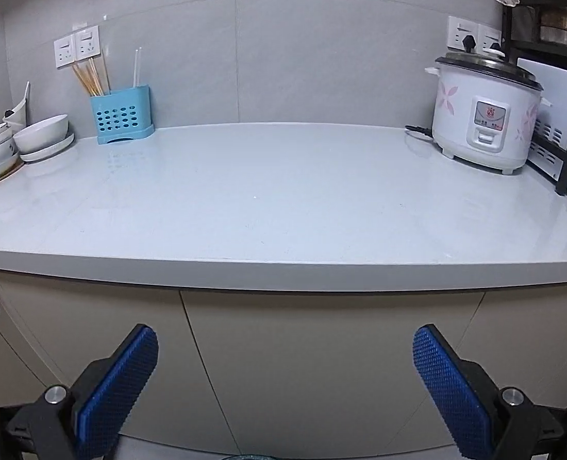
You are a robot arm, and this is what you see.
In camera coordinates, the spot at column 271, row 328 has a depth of 39.5 centimeters.
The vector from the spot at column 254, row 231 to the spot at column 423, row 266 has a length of 18.9 centimeters.
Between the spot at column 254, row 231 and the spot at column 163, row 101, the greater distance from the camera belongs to the spot at column 163, row 101.
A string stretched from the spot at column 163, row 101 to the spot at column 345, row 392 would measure 79.0 centimeters.
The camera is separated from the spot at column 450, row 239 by 34.3 centimeters.
